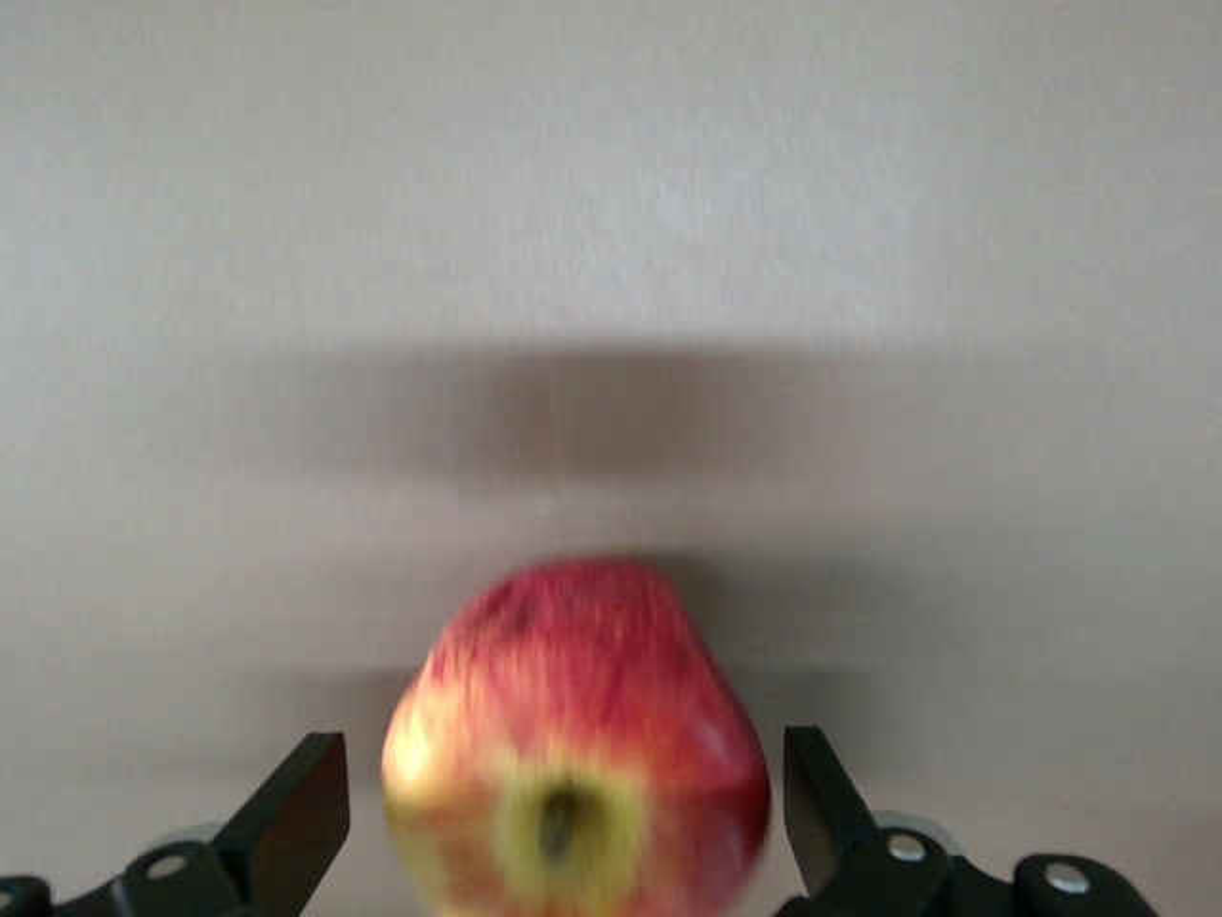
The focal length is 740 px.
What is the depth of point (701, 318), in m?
0.158
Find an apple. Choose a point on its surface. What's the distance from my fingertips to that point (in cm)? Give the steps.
Where the fingertips would meet: pixel (570, 746), depth ≈ 16.4 cm
Apple: pixel (575, 772), depth ≈ 12.1 cm
Ahead = object depth - fingertip depth = 12.1 - 16.4 = -4.3 cm
Right of the fingertips ≈ 0.4 cm
Down from the fingertips ≈ -1.2 cm
Distance = sqrt(ahead^2 + right^2 + down^2) = sqrt((-4.3)^2 + 0.4^2 + (-1.2)^2) = 4.5 cm
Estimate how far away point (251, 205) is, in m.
0.157
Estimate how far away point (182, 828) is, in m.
0.190
